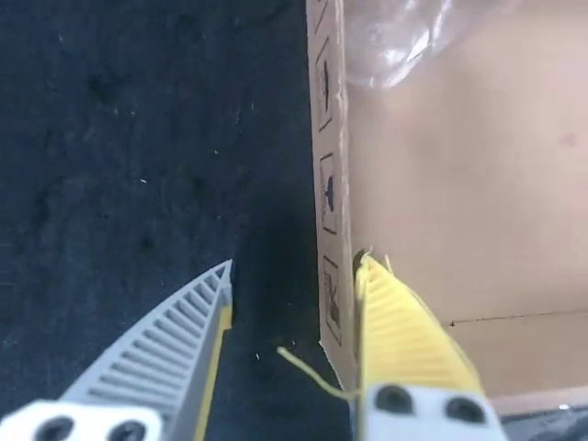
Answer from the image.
The camera is separated from the spot at pixel (392, 213) by sixteen centimetres.
The spot at pixel (571, 245) and the spot at pixel (556, 53) are eight centimetres apart.
The spot at pixel (244, 361) sits fifteen centimetres from the camera.
From where the picture was taken, the spot at pixel (249, 298) is about fifteen centimetres away.
Of the two, the spot at pixel (556, 53) and the spot at pixel (378, 275), the farther is the spot at pixel (556, 53).
Looking through the camera, the spot at pixel (519, 303) is about sixteen centimetres away.
Seen from the camera, the spot at pixel (571, 245) lies at a depth of seventeen centimetres.
